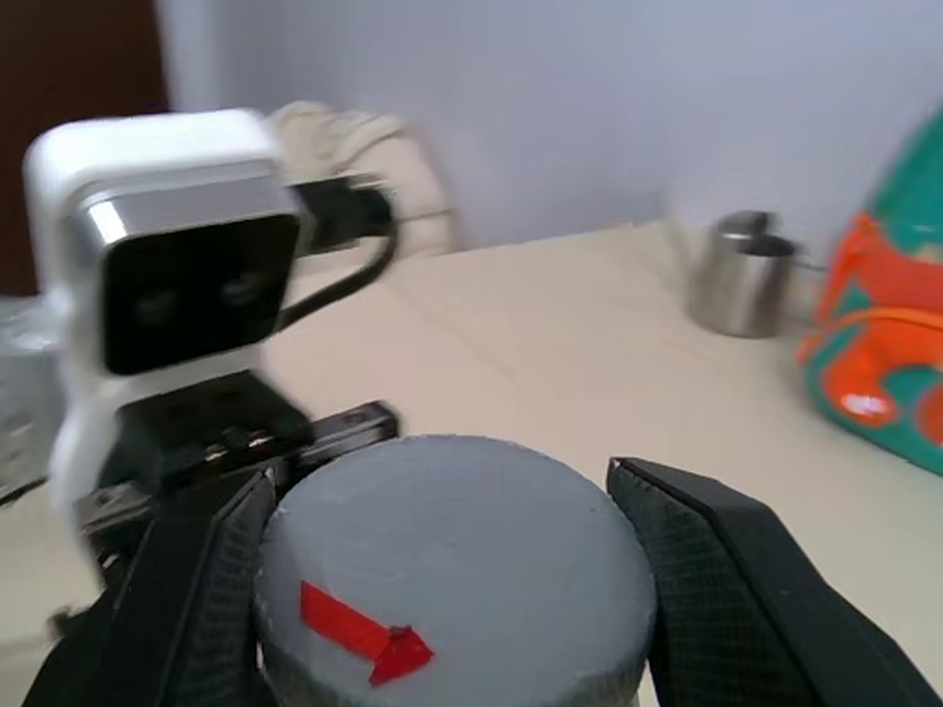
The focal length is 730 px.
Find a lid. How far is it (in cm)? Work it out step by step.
Position in the image: (453, 582)
Edges: (257, 599), (651, 614)
Apparent span = sqrt((651 - 257)^2 + (614 - 599)^2) = 394 px
Physical span: about 4.4 cm
Depth = focal length * physical span / apparent span = 730 * 4.4 / 394 = 8.2 cm
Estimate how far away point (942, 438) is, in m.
0.421
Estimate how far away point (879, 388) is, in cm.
44.1
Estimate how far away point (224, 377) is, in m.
0.171
